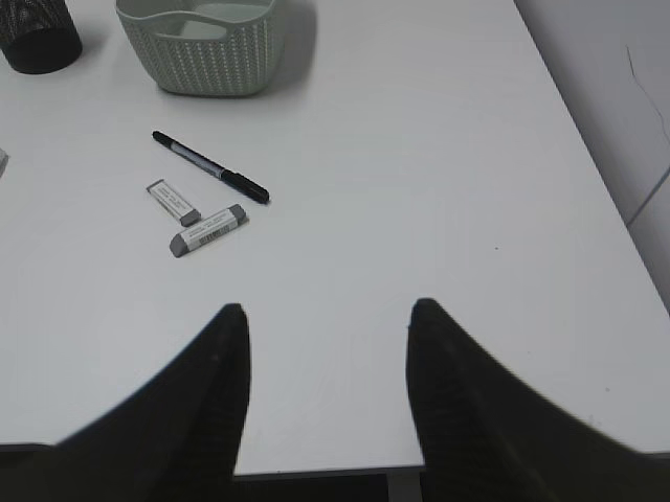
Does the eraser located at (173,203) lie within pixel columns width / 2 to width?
no
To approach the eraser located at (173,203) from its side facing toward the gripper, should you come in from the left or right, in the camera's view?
right
